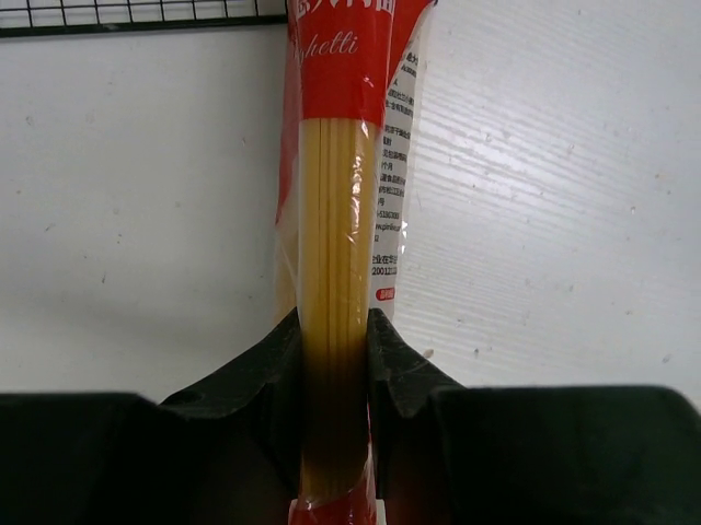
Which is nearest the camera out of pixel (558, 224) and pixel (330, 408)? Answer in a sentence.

In the comparison between pixel (558, 224) and pixel (330, 408), the closer to the camera is pixel (330, 408).

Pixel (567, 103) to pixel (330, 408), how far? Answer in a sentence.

In the real scene, pixel (567, 103) and pixel (330, 408) are separated by 7.3 inches, point to point.

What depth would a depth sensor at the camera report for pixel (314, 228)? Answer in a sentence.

From where the picture was taken, pixel (314, 228) is about 4.4 inches away.

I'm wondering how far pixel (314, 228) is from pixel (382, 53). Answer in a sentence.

Pixel (382, 53) and pixel (314, 228) sit about 2.0 inches from each other.

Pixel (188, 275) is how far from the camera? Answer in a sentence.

The z-distance from the camera to pixel (188, 275) is 7.6 inches.

